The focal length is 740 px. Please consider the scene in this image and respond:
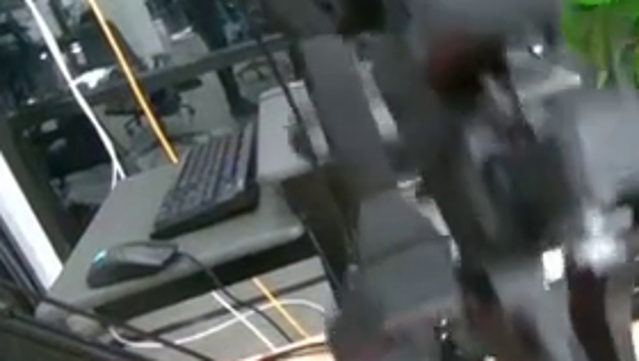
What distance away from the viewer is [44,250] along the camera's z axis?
11.846 feet

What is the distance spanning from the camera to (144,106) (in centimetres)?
385.2

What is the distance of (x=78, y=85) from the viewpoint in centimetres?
389.7

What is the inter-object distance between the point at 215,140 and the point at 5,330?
93.8cm

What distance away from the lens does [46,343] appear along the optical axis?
25.73 inches

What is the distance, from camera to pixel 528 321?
0.901 feet

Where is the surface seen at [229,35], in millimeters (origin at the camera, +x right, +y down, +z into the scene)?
(-414, -707, 3923)

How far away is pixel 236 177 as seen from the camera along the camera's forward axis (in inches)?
49.30

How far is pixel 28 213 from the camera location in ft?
11.823

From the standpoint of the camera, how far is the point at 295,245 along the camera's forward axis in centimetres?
105.0

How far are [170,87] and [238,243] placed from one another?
2.948 metres

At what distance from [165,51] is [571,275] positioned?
377.3cm

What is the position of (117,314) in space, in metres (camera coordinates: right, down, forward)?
(-0.253, 0.175, 1.026)

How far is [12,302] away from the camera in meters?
0.662

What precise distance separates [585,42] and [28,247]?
134.19 inches

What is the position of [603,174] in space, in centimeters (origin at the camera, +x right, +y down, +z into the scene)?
(11.6, -0.3, 29.0)

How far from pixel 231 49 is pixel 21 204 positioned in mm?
1192
